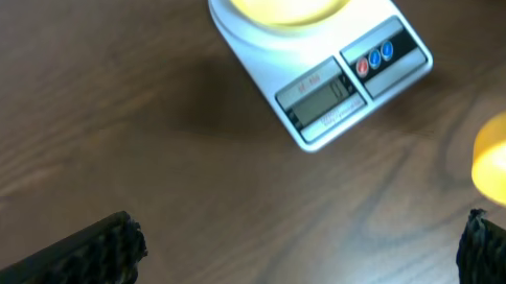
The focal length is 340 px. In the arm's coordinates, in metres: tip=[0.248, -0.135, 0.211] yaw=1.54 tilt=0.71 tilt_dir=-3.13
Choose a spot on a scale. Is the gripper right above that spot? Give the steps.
Scale: at (331, 69)
Where the gripper would land: (308, 215)
Offset right in the image ≈ 0.020 m
Offset up in the image ≈ 0.131 m
Image right, in the arm's axes = (cos(yaw), sin(yaw)) = (cos(1.54), sin(1.54)) = (0.031, 1.000)
Image up, in the arm's axes = (-sin(yaw), cos(yaw)) = (-1.000, 0.031)
Move = offset right · image right + offset up · image up = 0.020 · (0.031, 1.000) + 0.131 · (-1.000, 0.031) = (-0.130, 0.024) m
Goal = tip + move = (0.248, -0.135) + (-0.130, 0.024) = (0.118, -0.111) m
Distance to move = √((-0.130)² + 0.024²) = 0.132 m
Lined up (within 0.02 m)? 0.132 ≥ 0.02, so no
